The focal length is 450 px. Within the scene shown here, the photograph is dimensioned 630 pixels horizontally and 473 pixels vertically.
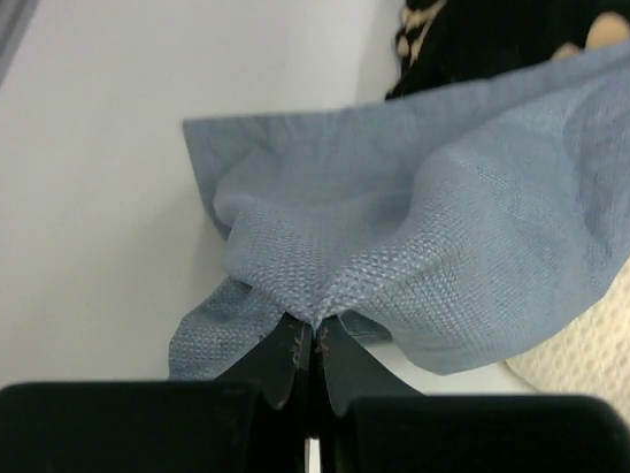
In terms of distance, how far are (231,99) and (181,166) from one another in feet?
0.333

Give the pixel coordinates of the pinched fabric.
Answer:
(396, 249)

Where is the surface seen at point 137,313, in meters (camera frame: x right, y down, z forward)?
(-0.157, 0.068, 0.393)

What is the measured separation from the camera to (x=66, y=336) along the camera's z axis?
37.2 centimetres

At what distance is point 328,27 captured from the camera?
57.8 centimetres

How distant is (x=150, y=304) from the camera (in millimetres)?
398

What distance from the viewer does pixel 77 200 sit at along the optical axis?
1.357 feet

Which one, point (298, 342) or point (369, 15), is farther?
point (369, 15)

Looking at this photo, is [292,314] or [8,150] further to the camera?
[8,150]

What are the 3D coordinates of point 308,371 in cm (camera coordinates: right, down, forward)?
(-0.1, 2.7, 9.0)

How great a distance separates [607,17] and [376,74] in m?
0.245

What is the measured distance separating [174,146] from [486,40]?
1.076 feet

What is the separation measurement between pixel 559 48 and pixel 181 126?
15.03 inches

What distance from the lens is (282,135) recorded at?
18.35 inches

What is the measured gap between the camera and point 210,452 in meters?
0.031

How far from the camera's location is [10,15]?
0.467m

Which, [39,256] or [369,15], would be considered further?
[369,15]

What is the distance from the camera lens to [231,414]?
0.113ft
